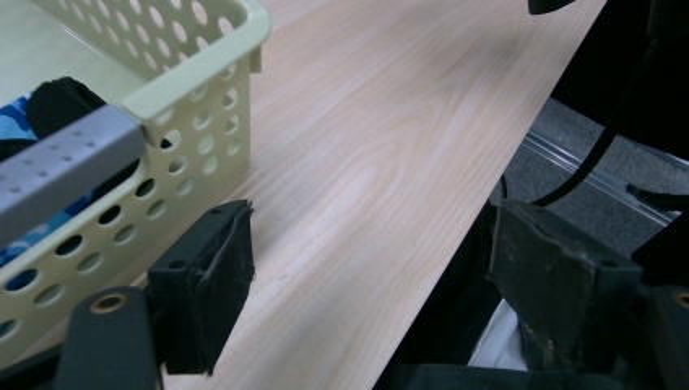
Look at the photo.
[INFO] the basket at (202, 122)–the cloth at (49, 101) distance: 7.5 centimetres.
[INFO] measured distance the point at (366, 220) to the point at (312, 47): 14.6 centimetres.
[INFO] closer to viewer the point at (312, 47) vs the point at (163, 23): The point at (163, 23).
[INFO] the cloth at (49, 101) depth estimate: 15.3 centimetres.
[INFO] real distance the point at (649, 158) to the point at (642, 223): 39.3 centimetres.
